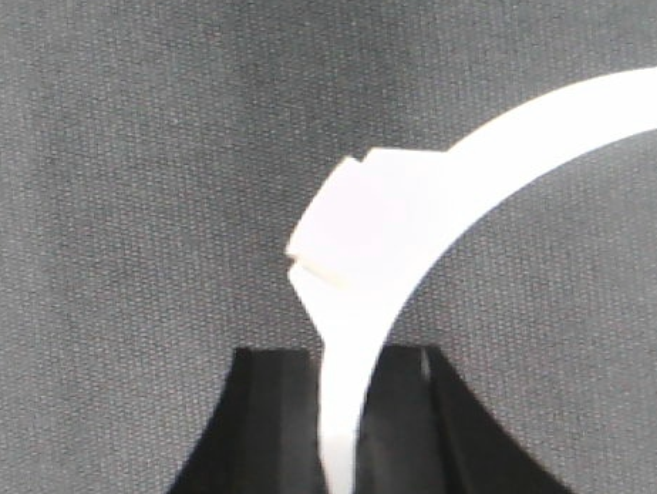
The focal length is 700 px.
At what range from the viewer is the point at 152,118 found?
22.7 cm

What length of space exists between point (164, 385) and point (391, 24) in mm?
138

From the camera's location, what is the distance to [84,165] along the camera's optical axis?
0.756 feet

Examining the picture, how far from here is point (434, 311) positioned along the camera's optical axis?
227 mm

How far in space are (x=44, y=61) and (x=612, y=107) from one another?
0.597 ft

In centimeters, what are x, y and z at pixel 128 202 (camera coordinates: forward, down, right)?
(23.0, -1.5, -6.5)

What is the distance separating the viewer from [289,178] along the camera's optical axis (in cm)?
22.5

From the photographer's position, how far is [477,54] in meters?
0.217

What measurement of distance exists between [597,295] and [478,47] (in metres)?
0.087

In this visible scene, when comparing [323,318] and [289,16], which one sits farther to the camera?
[289,16]

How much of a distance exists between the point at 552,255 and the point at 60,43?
17.3cm

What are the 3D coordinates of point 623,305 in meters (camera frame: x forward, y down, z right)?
(0.222, 0.018, 0.093)

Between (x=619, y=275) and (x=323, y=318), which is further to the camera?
(x=619, y=275)

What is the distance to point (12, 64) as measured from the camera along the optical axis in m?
0.230

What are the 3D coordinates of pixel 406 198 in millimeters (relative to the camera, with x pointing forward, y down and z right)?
(108, -8, 12)

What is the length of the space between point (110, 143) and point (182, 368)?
77mm

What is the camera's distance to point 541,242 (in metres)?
0.222

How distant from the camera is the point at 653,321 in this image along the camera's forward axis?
0.727ft

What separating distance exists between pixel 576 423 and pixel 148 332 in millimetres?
140

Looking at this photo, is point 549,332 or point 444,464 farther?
point 549,332

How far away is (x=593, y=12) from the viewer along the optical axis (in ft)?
0.703
